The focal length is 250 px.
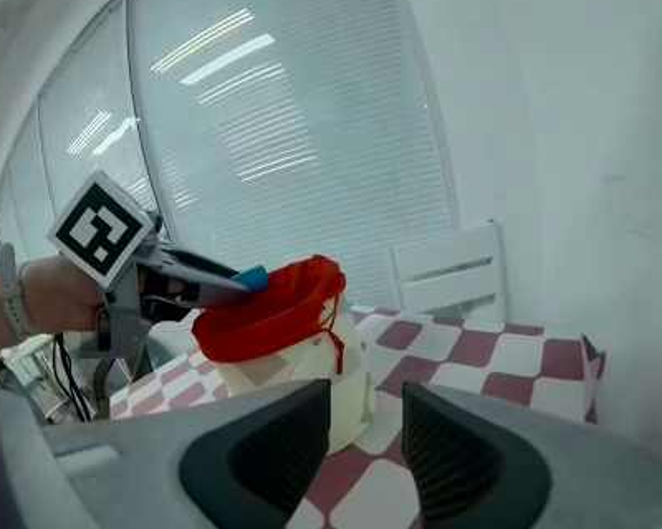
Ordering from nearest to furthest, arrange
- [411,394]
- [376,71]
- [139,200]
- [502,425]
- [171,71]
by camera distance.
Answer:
[502,425]
[411,394]
[376,71]
[171,71]
[139,200]

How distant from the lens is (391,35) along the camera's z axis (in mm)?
571

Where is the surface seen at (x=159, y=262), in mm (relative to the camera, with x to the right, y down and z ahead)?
(-154, -2, 206)

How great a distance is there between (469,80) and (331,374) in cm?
80.7

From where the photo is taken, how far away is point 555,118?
0.42 meters

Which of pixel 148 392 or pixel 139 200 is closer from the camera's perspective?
pixel 148 392

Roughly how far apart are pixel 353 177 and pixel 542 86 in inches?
24.08

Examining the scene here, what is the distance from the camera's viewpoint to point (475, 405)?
0.07 meters

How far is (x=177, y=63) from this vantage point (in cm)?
74.7

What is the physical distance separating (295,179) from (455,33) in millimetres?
675

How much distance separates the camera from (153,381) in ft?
1.76

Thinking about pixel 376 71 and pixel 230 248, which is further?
pixel 230 248

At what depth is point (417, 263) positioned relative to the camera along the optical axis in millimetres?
721

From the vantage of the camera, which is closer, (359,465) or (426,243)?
(359,465)

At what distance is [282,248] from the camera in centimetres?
90.3

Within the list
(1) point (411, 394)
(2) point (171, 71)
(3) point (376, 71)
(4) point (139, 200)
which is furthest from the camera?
(4) point (139, 200)

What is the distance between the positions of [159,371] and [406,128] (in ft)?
3.17

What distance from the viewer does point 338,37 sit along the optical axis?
2.000ft

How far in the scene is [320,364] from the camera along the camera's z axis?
238 millimetres

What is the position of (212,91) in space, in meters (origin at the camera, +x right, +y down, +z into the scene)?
(-0.442, -0.613, 0.760)

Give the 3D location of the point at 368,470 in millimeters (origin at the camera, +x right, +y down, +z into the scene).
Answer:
(35, 231, 231)

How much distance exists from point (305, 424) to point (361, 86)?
2.722ft

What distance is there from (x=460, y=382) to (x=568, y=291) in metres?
0.57
